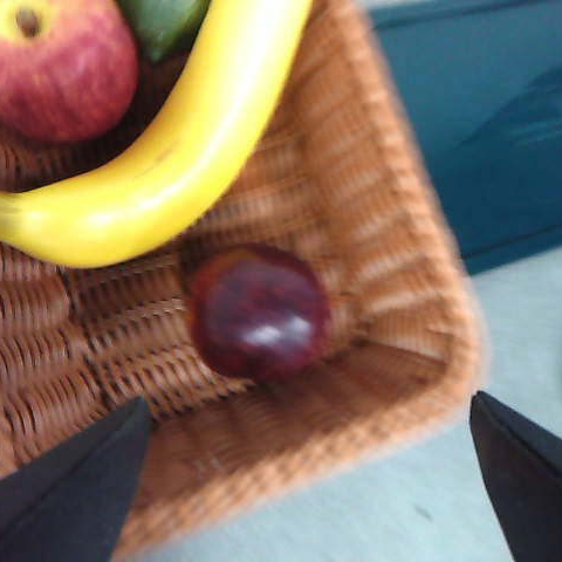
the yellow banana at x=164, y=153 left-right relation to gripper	left
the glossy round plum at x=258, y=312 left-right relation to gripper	left
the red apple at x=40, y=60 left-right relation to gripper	left
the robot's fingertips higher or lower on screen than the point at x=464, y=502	higher
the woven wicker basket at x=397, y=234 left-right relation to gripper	right
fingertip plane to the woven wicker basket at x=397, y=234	13 centimetres
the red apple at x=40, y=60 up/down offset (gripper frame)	up: 8 centimetres
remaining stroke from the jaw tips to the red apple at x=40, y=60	11 centimetres
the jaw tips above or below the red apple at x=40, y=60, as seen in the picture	below
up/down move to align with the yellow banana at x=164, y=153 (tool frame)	up: 4 centimetres
